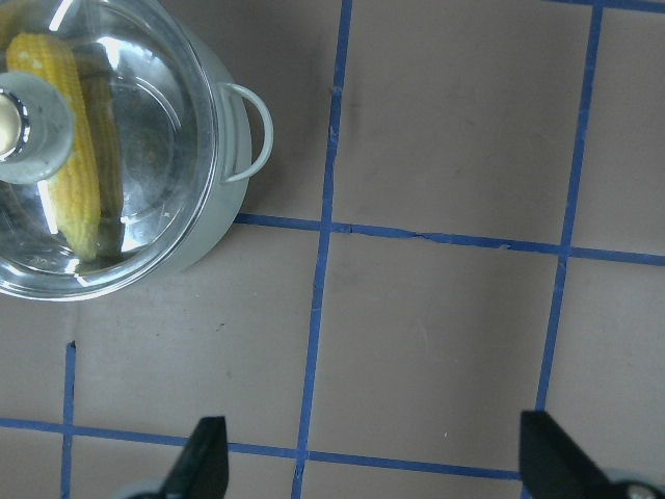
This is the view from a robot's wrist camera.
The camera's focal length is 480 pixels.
In this image, the depth of the lid is roughly 41.9 centimetres.
In this image, the depth of the corn seen at column 43, row 56 is roughly 37.4 centimetres.
To line up with the corn seen at column 43, row 56, the gripper must shift left.
To center on the lid, the arm must translate left.
